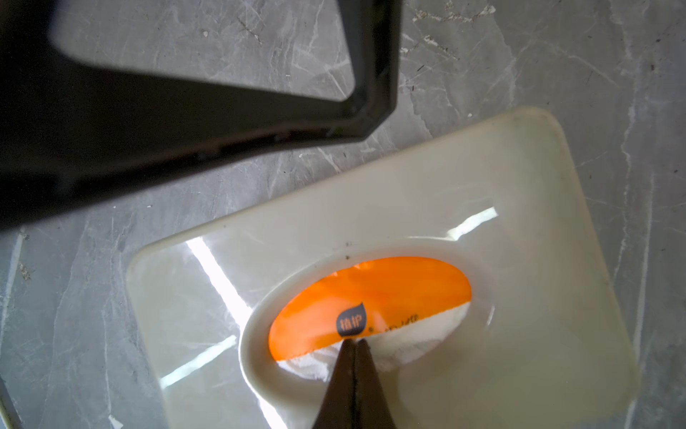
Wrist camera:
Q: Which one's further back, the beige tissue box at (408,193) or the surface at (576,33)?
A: surface at (576,33)
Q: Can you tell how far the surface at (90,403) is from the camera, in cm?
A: 19.9
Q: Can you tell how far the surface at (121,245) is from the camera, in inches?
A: 7.8
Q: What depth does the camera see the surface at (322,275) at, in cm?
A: 9.3
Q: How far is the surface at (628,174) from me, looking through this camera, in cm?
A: 17.8
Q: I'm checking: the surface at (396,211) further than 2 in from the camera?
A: yes
